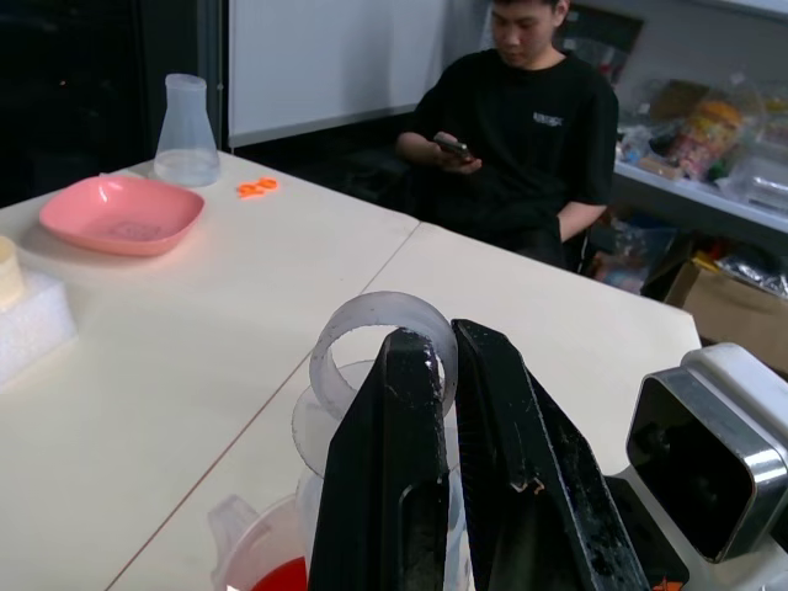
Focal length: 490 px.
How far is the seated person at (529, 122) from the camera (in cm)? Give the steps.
Real size ≈ 48.1 cm
Endpoints: (431, 88), (614, 152)
Size in the image = sqrt((614 - 431)^2 + (152 - 88)^2) = 194 px
Depth = focal length * real size / size in the image = 490 * 48.1 / 194 = 121.5 cm
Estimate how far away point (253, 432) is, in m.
0.36
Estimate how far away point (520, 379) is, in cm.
7.7
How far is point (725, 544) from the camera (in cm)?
12.9
